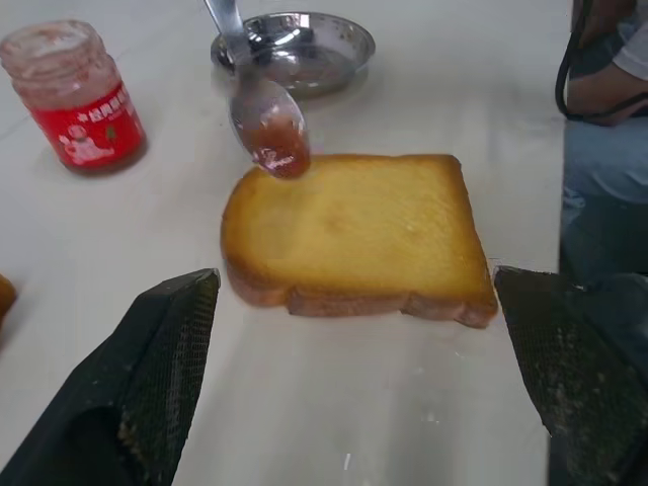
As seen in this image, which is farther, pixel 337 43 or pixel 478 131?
pixel 337 43

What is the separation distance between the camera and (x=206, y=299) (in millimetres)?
90

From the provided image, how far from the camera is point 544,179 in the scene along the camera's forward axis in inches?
10.38

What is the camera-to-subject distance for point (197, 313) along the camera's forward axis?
8.4 centimetres

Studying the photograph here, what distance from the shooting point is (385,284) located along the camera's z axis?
187 mm

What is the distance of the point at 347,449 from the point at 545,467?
3.06 inches

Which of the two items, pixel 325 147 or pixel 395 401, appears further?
pixel 325 147

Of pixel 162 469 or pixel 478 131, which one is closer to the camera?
pixel 162 469

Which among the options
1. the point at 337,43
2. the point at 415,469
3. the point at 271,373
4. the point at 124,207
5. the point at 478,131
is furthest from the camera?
the point at 337,43

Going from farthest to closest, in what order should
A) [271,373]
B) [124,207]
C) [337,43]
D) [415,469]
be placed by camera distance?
[337,43], [124,207], [271,373], [415,469]

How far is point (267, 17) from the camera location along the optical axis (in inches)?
15.01

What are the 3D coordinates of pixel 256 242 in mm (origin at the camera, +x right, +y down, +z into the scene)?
(-33, -1, 206)

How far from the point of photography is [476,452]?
161mm

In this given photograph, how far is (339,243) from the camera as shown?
0.204 meters

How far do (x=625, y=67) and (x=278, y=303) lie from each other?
68.1 cm

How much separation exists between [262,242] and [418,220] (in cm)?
8.2

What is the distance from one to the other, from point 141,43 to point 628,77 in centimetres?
66.8

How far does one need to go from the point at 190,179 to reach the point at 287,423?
0.174m

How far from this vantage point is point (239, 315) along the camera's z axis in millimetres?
205

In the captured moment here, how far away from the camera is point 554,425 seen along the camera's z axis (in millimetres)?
76

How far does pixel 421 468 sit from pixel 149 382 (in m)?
0.135

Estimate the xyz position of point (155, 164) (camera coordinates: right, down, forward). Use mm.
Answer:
(-117, -57, 284)

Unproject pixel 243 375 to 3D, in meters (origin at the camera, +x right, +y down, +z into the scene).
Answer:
(-0.036, 0.060, 0.185)
